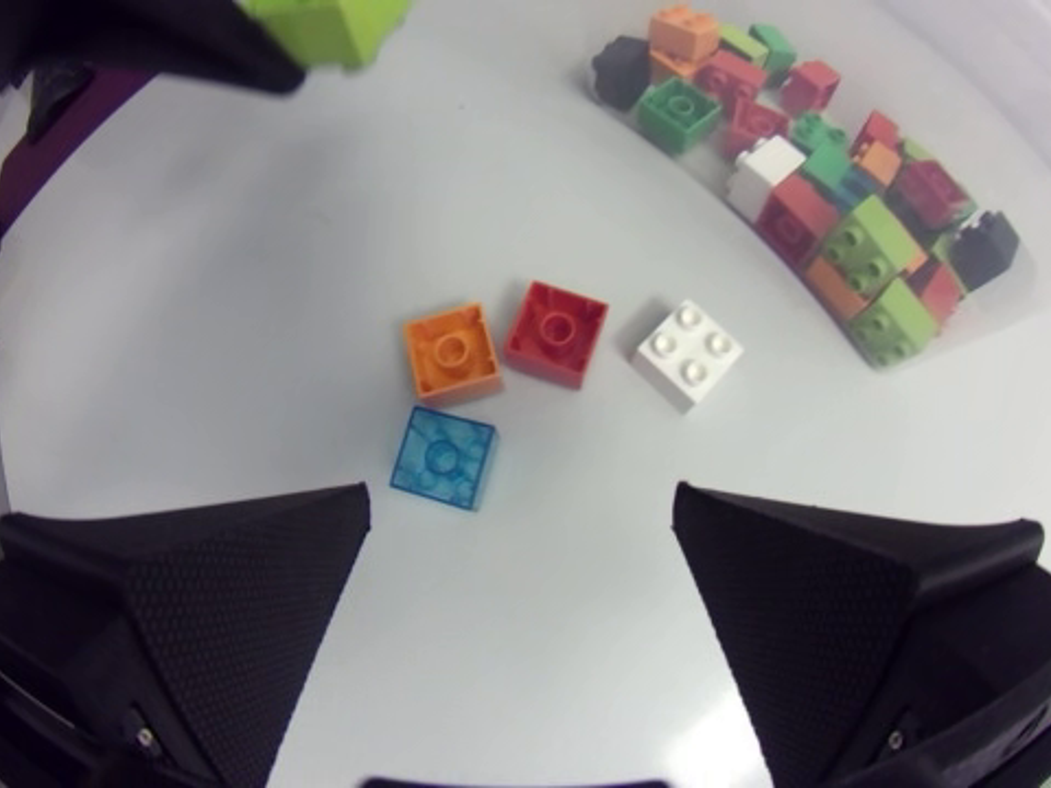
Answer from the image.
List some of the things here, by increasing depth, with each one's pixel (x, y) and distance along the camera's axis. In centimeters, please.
red toy brick: [925, 187], 11.6 cm
red toy brick: [876, 128], 11.9 cm
red toy brick: [811, 86], 13.1 cm
orange toy brick: [686, 33], 16.2 cm
red toy brick: [728, 77], 16.3 cm
red toy brick: [752, 123], 17.2 cm
blue transparent toy brick: [441, 456], 17.7 cm
white toy brick: [688, 355], 18.5 cm
red toy brick: [795, 217], 18.9 cm
white toy brick: [758, 171], 19.1 cm
orange toy brick: [452, 355], 19.6 cm
red toy brick: [555, 335], 19.9 cm
black toy brick: [622, 71], 21.3 cm

